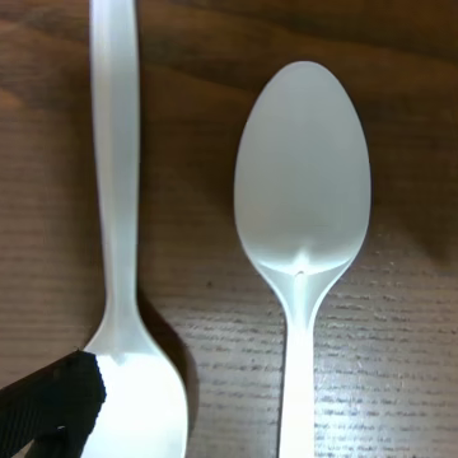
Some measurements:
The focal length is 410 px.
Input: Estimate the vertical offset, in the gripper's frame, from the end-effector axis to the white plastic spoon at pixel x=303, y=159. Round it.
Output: Up 4 cm
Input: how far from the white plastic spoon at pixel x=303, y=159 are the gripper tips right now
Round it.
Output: Roughly 6 cm
